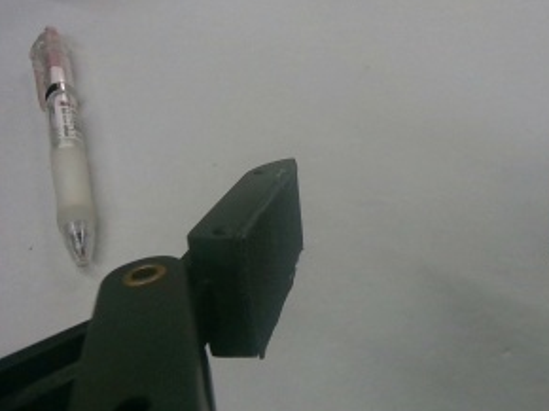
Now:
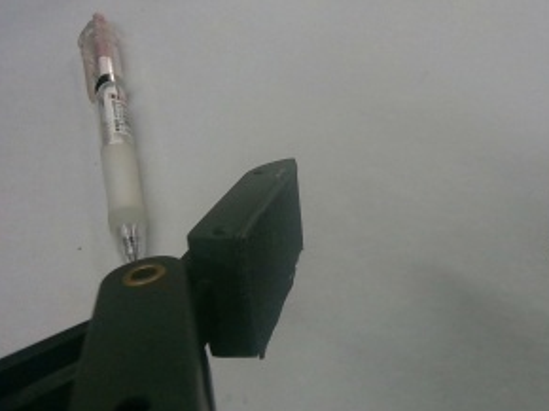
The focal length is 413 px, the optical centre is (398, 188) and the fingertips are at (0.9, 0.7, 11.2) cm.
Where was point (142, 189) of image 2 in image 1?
[92, 189]
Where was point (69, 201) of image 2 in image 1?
[20, 205]
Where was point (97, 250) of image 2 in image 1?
[49, 249]
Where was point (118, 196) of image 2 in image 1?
[66, 195]
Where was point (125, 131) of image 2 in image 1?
[75, 136]
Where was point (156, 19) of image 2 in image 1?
[108, 30]
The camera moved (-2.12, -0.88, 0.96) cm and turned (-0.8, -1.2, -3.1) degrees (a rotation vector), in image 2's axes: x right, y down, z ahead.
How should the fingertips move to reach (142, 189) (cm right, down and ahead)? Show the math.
In image 1: (92, 189)
Lens distortion: small
Corrected for the turn = (92, 189) rotated by (0.8, 1.2, 3.1) degrees = (106, 167)
Parallax in x = 106 - 142 = -36 px
Pixels from centre = 106 - 398 = -292 px
Depth = (focal length · move right - pixels from centre · move ahead) / parallax = (413 · (-2.12) - (-292) · 0.96) / (-36) = (-875.56 - (-280.32)) / (-36) = -595.24 / (-36) = 16.5 cm
Right of the camera = (x - centre x) · depth / focal length = (142 - 398) · 16.5 / 413 = -10.2 cm
Down from the camera = (y - centre y) · depth / focal length = (189 - 188) · 16.5 / 413 = 0.0 cm
From the fingertips = (right, down, depth) - fingertips = (-10.2, 0.0, 16.5) - (0.9, 0.7, 11.2) = (-11.1, -0.7, 5.3) cm
Would closing now pinch that exact spot? no
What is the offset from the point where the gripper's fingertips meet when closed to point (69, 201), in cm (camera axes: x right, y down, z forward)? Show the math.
In image 1: (20, 205)
Lens distortion: small
Corrected for the turn = (20, 205) rotated by (0.8, 1.2, 3.1) degrees = (35, 179)
Parallax in x = 35 - 69 = -34 px
Pixels from centre = 35 - 398 = -363 px
Depth = (focal length · move right - pixels from centre · move ahead) / parallax = (413 · (-2.12) - (-363) · 0.96) / (-34) = (-875.56 - (-348.48)) / (-34) = -527.08 / (-34) = 15.5 cm
Right of the camera ≈ -12.5 cm
Down from the camera ≈ 0.5 cm
From the fingertips = (right, down, depth) - fingertips = (-12.5, 0.5, 15.5) - (0.9, 0.7, 11.2) = (-13.4, -0.2, 4.3) cm
Would closing now pinch that exact spot? no
